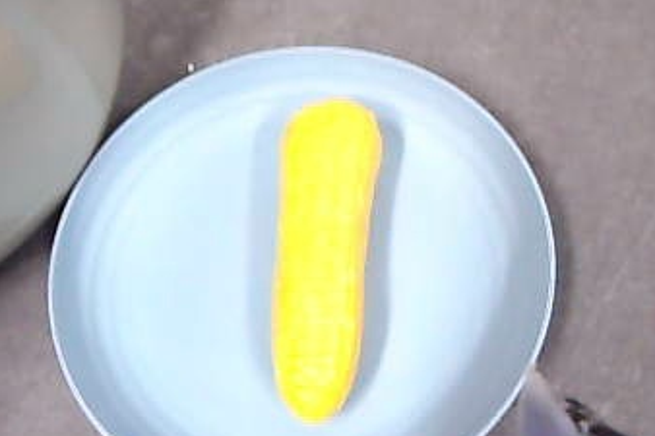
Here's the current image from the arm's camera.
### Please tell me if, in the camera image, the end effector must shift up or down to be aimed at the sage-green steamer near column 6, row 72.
up

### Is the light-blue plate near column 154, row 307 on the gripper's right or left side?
left

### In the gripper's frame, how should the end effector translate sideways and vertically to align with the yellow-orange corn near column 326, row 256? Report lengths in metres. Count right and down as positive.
0.039, 0.051

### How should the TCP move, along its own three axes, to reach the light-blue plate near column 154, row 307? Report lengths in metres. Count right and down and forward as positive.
-0.029, 0.087, 0.221

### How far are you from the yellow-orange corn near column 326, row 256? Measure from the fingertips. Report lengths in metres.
0.199

